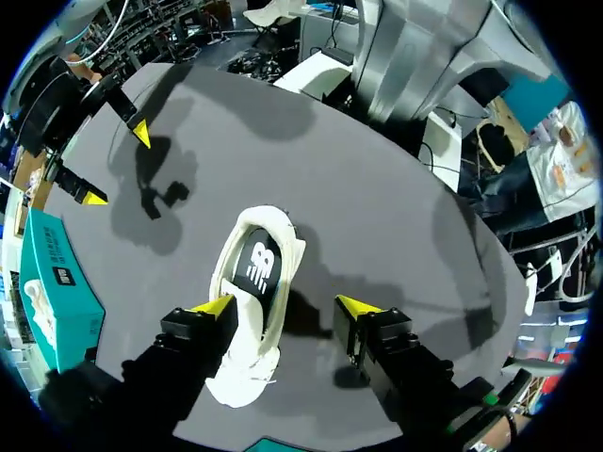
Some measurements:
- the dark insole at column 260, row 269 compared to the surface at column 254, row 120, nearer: dark insole at column 260, row 269
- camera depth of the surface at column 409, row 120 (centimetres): 56.7
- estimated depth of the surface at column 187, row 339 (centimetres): 6.9
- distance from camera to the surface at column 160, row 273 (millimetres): 269
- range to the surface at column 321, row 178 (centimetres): 31.3
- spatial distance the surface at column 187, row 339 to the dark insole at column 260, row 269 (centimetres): 17.0
